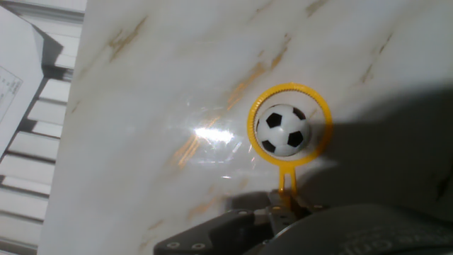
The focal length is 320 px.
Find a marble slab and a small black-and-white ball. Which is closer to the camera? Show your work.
Marble slab: at (181, 59), depth ≈ 24.1 cm
Small black-and-white ball: at (282, 126), depth ≈ 19.8 cm
Comparison: 19.8 < 24.1
Closer to the camera: small black-and-white ball
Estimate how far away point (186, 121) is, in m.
0.238
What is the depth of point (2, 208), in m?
0.249
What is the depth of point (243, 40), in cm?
23.7
